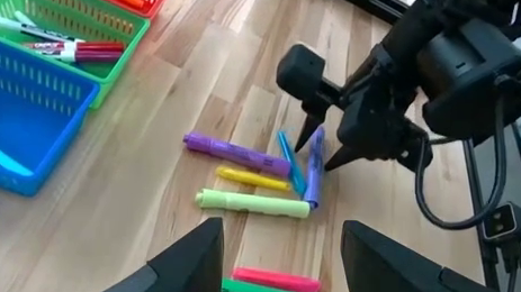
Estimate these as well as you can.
[INFO] fingertip distance (the thick purple plastic marker at pixel x=317, y=139): 14.2 inches.
[INFO] the blue basket at pixel x=20, y=100 left or right of hand: Left.
